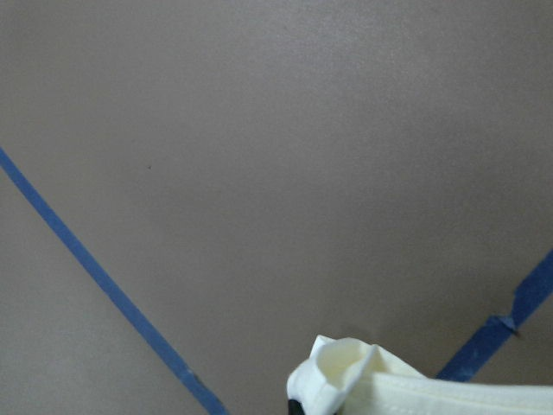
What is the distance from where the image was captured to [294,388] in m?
0.164

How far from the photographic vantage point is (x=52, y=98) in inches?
10.86

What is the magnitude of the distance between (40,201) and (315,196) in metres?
0.199

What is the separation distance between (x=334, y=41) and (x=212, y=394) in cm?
19.2

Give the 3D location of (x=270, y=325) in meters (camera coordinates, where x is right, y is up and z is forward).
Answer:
(-0.003, -0.060, 0.201)

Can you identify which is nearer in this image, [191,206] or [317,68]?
[317,68]

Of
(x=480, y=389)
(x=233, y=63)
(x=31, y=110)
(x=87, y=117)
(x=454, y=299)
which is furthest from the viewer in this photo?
(x=31, y=110)

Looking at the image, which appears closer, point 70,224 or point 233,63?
point 233,63

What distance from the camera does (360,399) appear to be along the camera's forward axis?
6.08 inches

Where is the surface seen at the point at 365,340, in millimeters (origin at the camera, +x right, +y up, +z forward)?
(40, -61, 182)

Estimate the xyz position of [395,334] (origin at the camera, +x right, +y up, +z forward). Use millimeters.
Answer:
(52, -57, 177)

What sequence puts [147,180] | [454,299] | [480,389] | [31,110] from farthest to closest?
1. [31,110]
2. [147,180]
3. [454,299]
4. [480,389]

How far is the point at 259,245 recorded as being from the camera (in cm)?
20.6

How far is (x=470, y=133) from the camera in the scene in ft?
0.553

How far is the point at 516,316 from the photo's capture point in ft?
0.519

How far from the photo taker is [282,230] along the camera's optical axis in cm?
20.1

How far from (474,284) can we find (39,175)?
276mm

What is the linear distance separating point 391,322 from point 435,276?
0.028 m

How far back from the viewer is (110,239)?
24.8 centimetres

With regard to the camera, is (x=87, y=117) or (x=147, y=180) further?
(x=87, y=117)

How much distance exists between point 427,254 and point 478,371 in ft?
0.165

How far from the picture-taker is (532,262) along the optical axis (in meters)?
0.157

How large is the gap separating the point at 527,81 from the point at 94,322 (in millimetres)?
263
